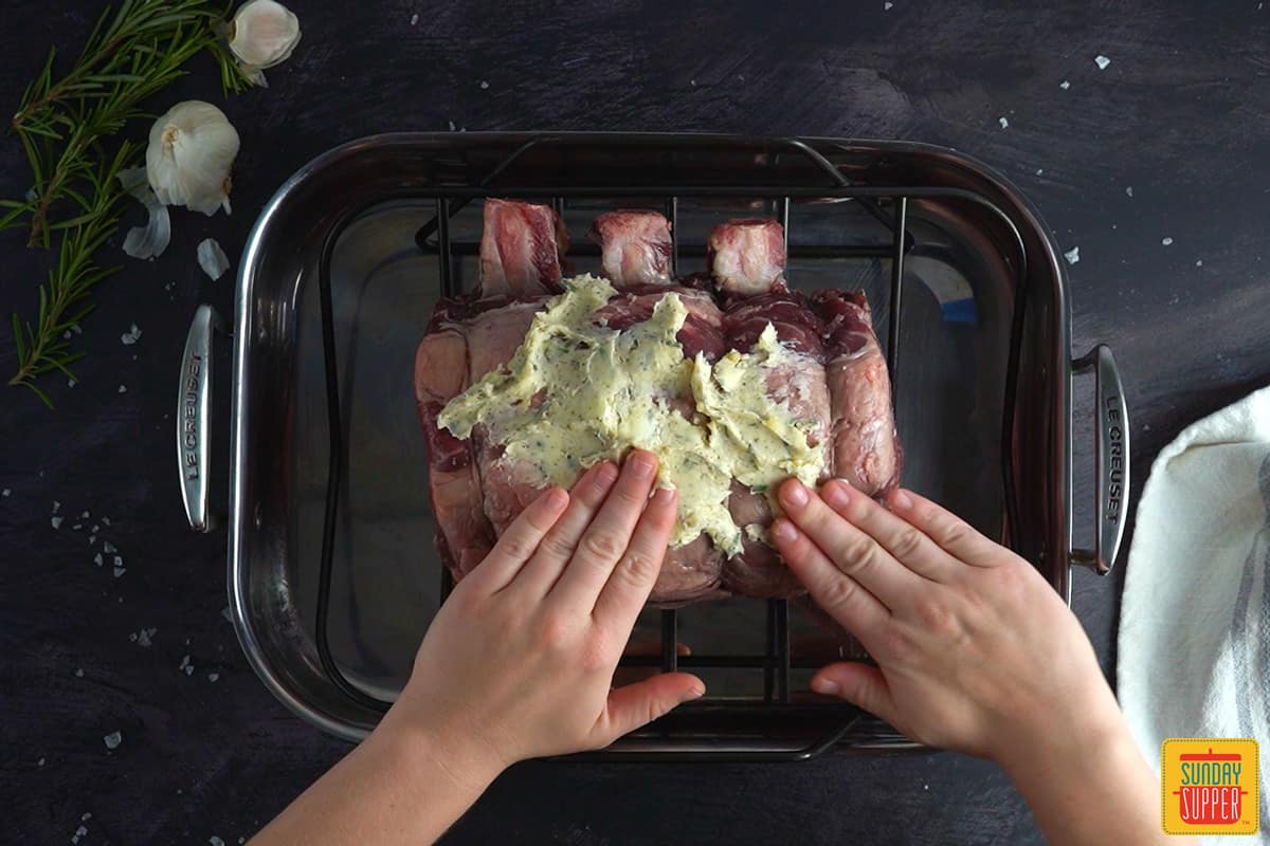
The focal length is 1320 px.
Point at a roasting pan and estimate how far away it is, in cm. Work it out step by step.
Pixel: (420, 247)
Endpoints: (177, 438), (1106, 354)
Span in the image = √((1106 − 177)² + (438 − 354)²) = 933 px
True span ≈ 47.8 cm
Depth = focal length × true span / span in the image = 1320 × 47.8 / 933 = 67.6 cm
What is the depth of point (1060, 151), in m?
0.70
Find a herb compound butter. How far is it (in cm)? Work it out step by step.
Pixel: (640, 408)
Endpoints: (488, 374), (823, 454)
Span in the image = √((823 − 488)² + (454 − 374)²) = 344 px
True span ≈ 15.0 cm
Depth = focal length × true span / span in the image = 1320 × 15.0 / 344 = 57.6 cm
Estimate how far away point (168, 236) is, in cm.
70.1
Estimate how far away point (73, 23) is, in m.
0.70
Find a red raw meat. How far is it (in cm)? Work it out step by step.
Pixel: (709, 330)
Endpoints: (415, 368), (888, 387)
Span in the image = √((888 − 415)² + (387 − 368)²) = 473 px
True span ≈ 21.4 cm
Depth = focal length × true span / span in the image = 1320 × 21.4 / 473 = 59.7 cm
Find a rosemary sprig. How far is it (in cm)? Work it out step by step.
Pixel: (70, 280)
Endpoints: (30, 387), (126, 141)
Span in the image = √((126 − 30)² + (387 − 141)²) = 264 px
True span ≈ 14.0 cm
Depth = focal length × true span / span in the image = 1320 × 14.0 / 264 = 70.0 cm
